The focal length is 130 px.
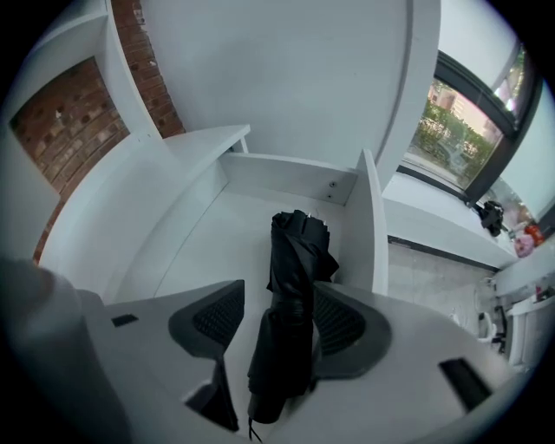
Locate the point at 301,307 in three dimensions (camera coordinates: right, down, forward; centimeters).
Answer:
(2.0, 8.0, 10.4)

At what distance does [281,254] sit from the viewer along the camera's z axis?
0.423ft

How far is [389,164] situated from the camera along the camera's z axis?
1.417 feet

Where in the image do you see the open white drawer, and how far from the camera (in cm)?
(370,217), 11.5 cm

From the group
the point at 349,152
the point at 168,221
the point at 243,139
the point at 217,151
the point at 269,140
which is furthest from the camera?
the point at 269,140

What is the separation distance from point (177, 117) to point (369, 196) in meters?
0.935

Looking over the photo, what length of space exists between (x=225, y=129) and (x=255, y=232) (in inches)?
8.33

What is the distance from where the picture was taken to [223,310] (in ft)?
0.210

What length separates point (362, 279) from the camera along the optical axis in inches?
3.90

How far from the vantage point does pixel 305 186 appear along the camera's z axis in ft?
0.800

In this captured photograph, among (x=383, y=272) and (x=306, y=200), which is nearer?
(x=383, y=272)

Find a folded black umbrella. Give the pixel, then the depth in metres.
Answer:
[291,311], 0.103 metres

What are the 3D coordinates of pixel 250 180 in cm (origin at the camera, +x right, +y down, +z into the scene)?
(-6.5, -8.7, 28.6)

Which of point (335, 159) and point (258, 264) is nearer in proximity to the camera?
point (258, 264)

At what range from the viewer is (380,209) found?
11.2 cm

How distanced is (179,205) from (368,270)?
29.2cm

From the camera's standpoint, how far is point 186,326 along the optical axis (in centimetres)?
3.7

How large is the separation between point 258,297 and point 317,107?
0.573 metres

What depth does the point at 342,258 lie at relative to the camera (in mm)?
179
